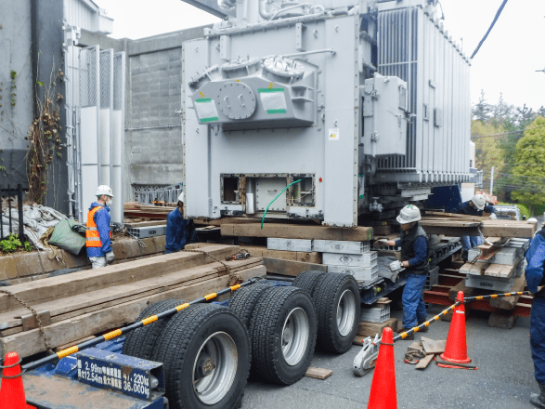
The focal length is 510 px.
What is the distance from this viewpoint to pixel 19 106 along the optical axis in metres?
8.36

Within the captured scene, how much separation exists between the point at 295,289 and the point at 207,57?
11.8 ft

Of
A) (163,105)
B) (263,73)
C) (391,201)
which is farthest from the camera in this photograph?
(163,105)

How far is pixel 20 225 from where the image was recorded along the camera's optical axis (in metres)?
6.94

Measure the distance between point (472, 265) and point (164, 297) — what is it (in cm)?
484

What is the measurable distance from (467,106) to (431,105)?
325 cm

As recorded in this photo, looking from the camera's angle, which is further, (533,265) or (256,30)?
(256,30)

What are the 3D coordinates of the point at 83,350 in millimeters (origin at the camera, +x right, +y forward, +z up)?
(-1301, 3473, -1004)

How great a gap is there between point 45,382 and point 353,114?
4336mm

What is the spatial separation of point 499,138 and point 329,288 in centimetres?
6795

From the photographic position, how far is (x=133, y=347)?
3876 millimetres

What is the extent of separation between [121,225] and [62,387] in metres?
5.73

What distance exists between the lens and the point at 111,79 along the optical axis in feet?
28.9

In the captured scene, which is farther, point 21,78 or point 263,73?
point 21,78

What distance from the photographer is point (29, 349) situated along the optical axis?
3.47 m

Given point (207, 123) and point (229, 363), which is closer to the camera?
point (229, 363)

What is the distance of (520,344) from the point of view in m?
6.51

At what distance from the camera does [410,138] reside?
23.9ft

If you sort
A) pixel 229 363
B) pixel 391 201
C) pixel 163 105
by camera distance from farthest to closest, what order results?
1. pixel 163 105
2. pixel 391 201
3. pixel 229 363

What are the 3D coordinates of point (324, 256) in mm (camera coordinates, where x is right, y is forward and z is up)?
(673, 6560, -668)

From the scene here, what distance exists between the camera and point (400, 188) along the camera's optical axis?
7427mm

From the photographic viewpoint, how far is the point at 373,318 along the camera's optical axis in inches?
253

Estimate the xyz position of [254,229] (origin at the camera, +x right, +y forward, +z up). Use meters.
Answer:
(-0.24, 6.86, -0.33)
